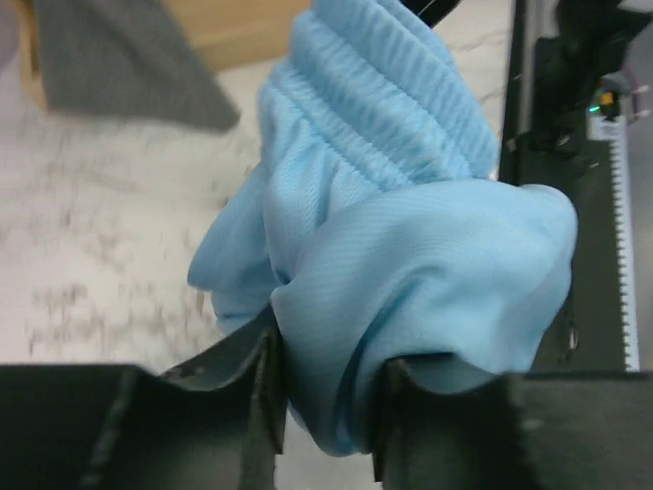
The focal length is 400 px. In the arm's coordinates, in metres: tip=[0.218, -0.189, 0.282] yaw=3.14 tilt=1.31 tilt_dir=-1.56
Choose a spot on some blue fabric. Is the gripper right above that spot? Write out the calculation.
Blue fabric: pixel (370, 225)
Spot straight below the gripper: (328, 296)
Offset right in the image ≈ 0.015 m
Offset up in the image ≈ 0.005 m
Image right, in the arm's axes = (cos(yaw), sin(yaw)) = (cos(3.14), sin(3.14)) = (-1.000, 0.002)
Image up, in the arm's axes = (-sin(yaw), cos(yaw)) = (-0.002, -1.000)
Move = offset right × image right + offset up × image up = 0.015 × (-1.000, 0.002) + 0.005 × (-0.002, -1.000) = (-0.015, -0.005) m
Goal = tip + move = (0.218, -0.189) + (-0.015, -0.005) = (0.203, -0.194) m
Distance to move = √((-0.015)² + (-0.005)²) = 0.016 m
Lined up (within 0.02 m)? 0.016 < 0.02, so yes
